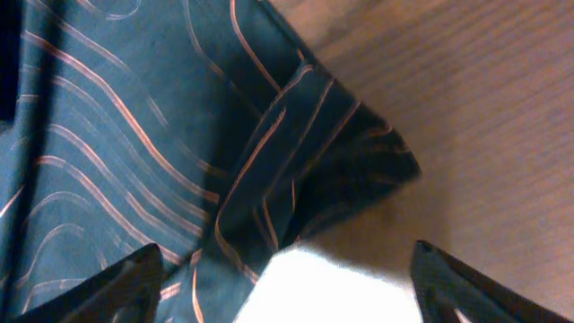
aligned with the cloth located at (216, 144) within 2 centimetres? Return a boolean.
false
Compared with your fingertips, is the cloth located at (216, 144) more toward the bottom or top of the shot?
top
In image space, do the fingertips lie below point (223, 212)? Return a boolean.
true
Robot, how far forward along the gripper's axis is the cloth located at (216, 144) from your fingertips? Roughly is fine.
5 centimetres
